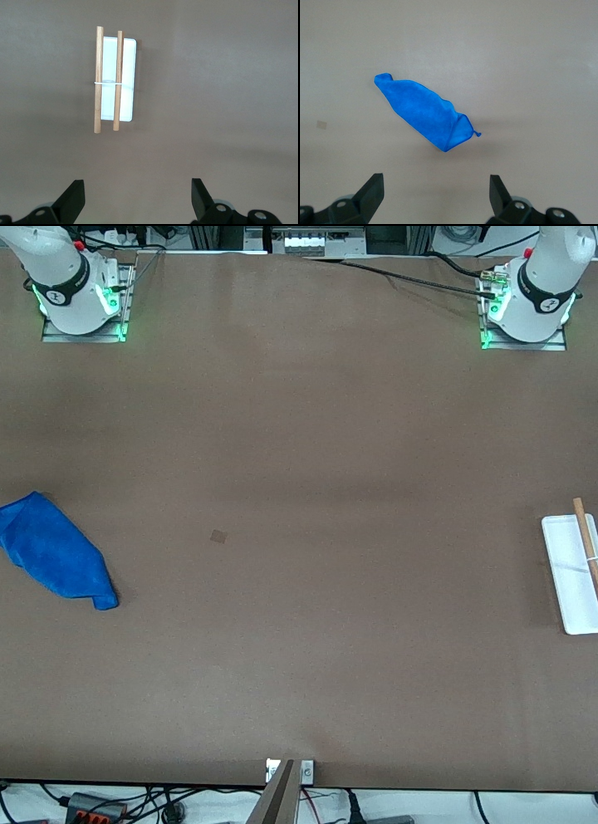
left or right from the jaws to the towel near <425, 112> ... left
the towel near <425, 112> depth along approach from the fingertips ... 39 cm
